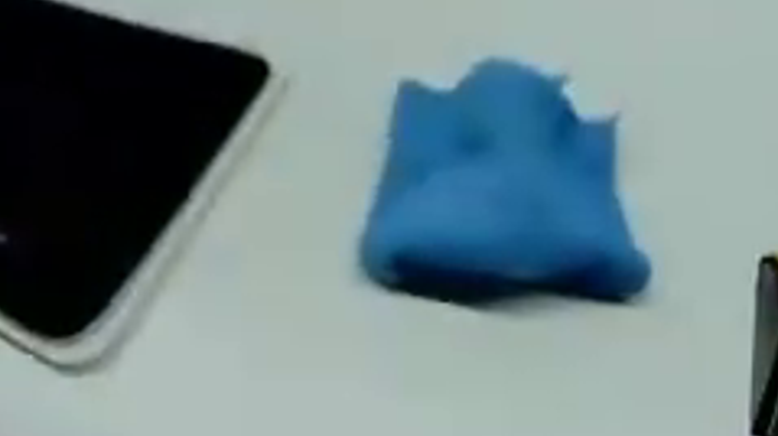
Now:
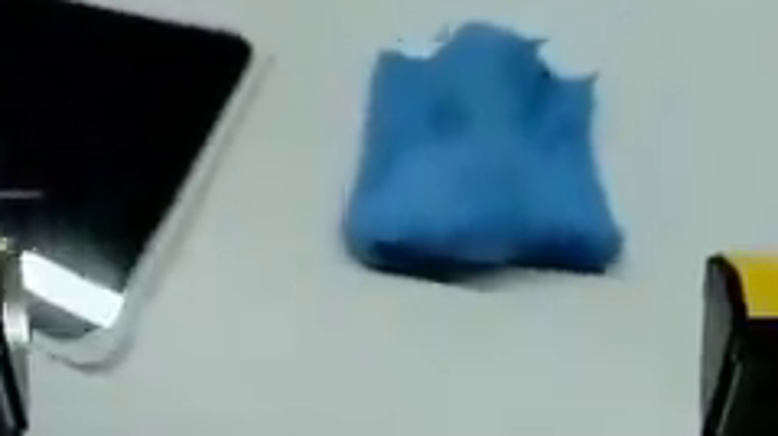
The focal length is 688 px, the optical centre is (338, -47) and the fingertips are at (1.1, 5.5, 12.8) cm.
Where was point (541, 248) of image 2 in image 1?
[569, 270]
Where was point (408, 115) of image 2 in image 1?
[432, 140]
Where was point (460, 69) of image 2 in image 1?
[485, 99]
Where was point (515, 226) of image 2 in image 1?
[544, 246]
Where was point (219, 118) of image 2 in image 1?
[232, 133]
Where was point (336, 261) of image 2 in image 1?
[350, 280]
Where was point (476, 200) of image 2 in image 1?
[504, 219]
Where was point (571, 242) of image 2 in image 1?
[598, 265]
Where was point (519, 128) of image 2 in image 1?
[548, 154]
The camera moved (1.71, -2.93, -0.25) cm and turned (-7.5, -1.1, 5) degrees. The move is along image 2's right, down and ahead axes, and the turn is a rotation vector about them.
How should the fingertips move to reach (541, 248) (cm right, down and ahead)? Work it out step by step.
Same point in image 1: (569, 270)
Lens distortion: noticeable, but triangulation still works here
With the camera's turn undone = (569, 270) rotated by (7.5, 1.1, -5) degrees = (594, 148)
Parallax in y = 148 − 248 = -100 px
Pixels from centre = 148 − (-47) = 195 px
Depth = (focal length × move down − pixels from centre × move ahead) ÷ parallax = (688 × (-2.93) − 195 × (-0.25)) ÷ (-100) = (-2015.84 − (-48.75)) ÷ (-100) = -1967.09 ÷ (-100) = 19.7 cm
Right of the camera ≈ 6.5 cm
Down from the camera ≈ 9.4 cm
Offset = (right, down, depth) − fingertips = (6.5, 9.4, 19.7) − (1.1, 5.5, 12.8) = (5.4, 3.9, 6.9) cm
If I closed now, would that point be between the fingertips? no
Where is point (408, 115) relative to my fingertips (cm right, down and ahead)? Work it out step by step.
Same point in image 1: (432, 140)
Lens distortion: small
With the camera's turn undone = (432, 140) rotated by (7.5, 1.1, -5) degrees = (455, 37)
Parallax in y = 37 − 115 = -78 px
Pixels from centre = 37 − (-47) = 84 px
Depth = (focal length × move down − pixels from centre × move ahead) ÷ parallax = (688 × (-2.93) − 84 × (-0.25)) ÷ (-78) = (-2015.84 − (-21)) ÷ (-78) = -1994.84 ÷ (-78) = 25.6 cm
Right of the camera ≈ 2.7 cm
Down from the camera ≈ 6.2 cm
Offset = (right, down, depth) − fingertips = (2.7, 6.2, 25.6) − (1.1, 5.5, 12.8) = (1.6, 0.7, 12.8) cm
If I closed now, would that point be between the fingertips? no
